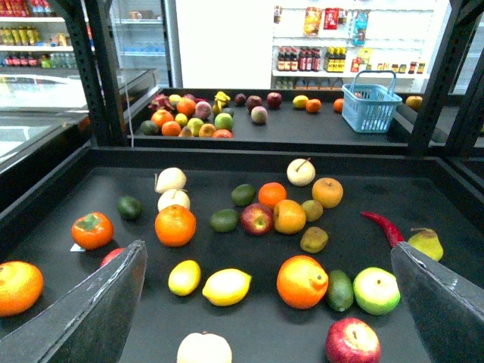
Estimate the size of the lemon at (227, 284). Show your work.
Real size: about 7.8 cm
Endpoints: (217, 306), (235, 269)
Size in the image = sqrt((235 - 217)^2 + (306 - 269)^2) = 41 px
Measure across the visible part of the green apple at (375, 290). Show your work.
Real size: about 9.0 cm
Endpoints: (370, 267), (382, 314)
Size in the image = sqrt((382 - 370)^2 + (314 - 267)^2) = 49 px
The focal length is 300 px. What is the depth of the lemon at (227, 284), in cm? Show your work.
Distance from the camera = focal length * real size / size in the image = 300 * 7.8 / 41 = 57.1 cm
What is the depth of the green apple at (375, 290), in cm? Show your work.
Distance from the camera = focal length * real size / size in the image = 300 * 9.0 / 49 = 55.1 cm
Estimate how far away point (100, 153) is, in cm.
105.8
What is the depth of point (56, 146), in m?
1.001
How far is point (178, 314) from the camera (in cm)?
57.4
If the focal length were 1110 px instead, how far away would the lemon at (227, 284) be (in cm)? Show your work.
Distance from the camera = focal length * real size / size in the image = 1110 * 7.8 / 41 = 211.2 cm
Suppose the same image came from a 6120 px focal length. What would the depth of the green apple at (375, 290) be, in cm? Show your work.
Distance from the camera = focal length * real size / size in the image = 6120 * 9.0 / 49 = 1124.1 cm
